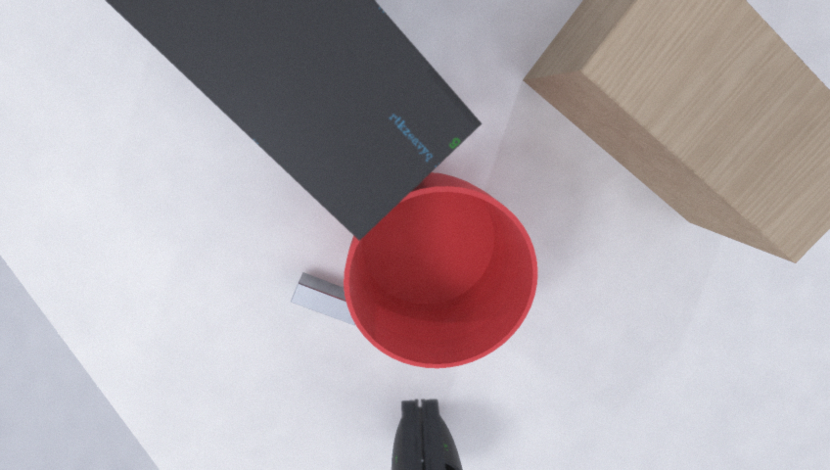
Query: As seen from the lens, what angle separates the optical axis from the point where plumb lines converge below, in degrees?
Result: 17
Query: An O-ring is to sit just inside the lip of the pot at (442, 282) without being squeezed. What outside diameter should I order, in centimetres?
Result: 11
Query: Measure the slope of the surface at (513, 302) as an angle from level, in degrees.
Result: 89
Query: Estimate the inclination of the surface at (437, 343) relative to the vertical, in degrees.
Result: 1
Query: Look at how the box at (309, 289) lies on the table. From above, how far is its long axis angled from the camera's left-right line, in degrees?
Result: 25
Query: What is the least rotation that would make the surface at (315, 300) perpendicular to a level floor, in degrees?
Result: 90
